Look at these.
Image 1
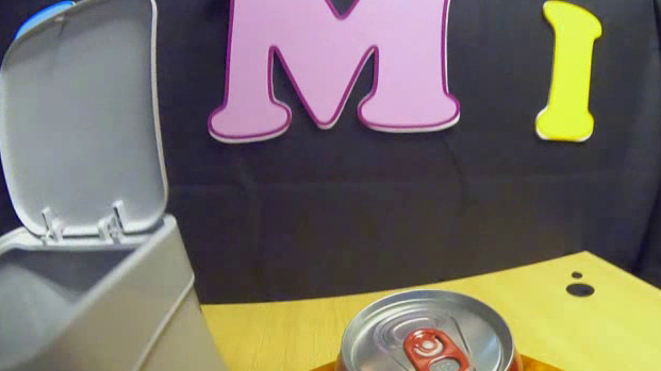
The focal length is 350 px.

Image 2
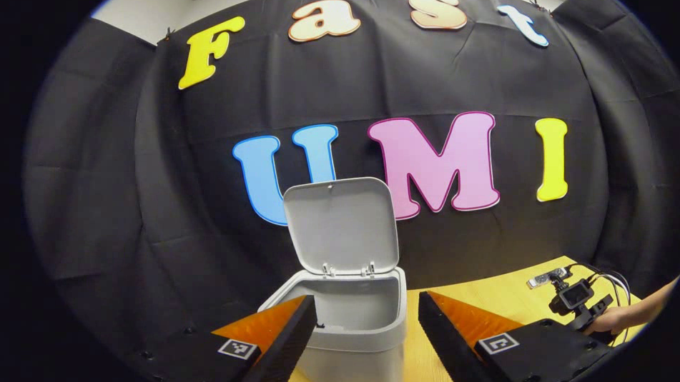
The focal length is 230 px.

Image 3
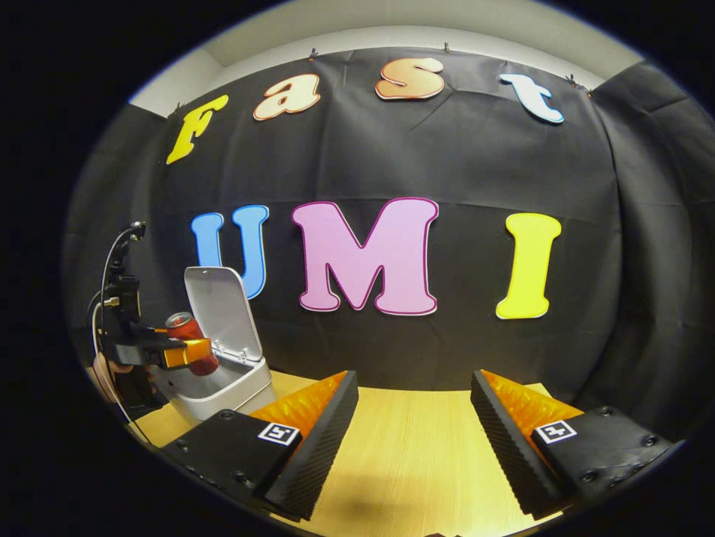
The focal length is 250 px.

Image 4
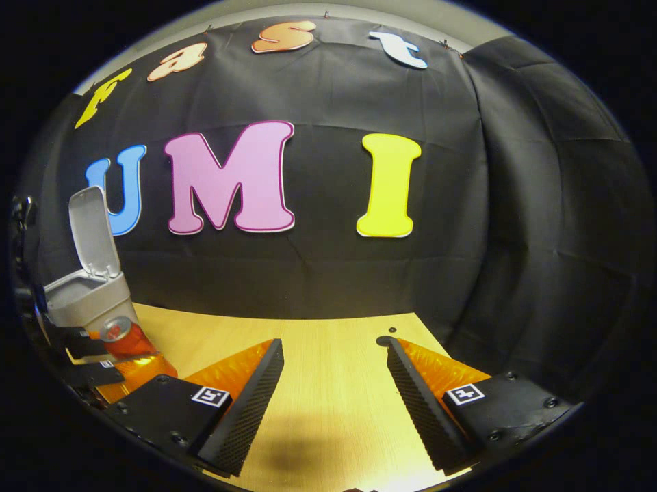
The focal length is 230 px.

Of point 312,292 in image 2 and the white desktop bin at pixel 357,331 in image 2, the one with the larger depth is point 312,292 in image 2.
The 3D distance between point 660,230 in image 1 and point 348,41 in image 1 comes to eighty-two centimetres.
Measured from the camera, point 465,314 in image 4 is sixty-four centimetres away.
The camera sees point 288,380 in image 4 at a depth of thirty-seven centimetres.
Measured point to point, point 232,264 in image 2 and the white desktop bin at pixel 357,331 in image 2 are seventy-four centimetres apart.
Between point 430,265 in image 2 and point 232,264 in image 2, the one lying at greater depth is point 232,264 in image 2.
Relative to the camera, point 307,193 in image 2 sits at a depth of thirty-nine centimetres.
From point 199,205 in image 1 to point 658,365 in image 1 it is seventy-three centimetres.
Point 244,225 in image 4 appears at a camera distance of fifty centimetres.
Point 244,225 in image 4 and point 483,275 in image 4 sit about seventy-five centimetres from each other.
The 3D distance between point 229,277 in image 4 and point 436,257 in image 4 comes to sixty centimetres.
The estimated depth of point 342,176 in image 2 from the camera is sixty-five centimetres.
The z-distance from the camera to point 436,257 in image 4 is fifty-nine centimetres.
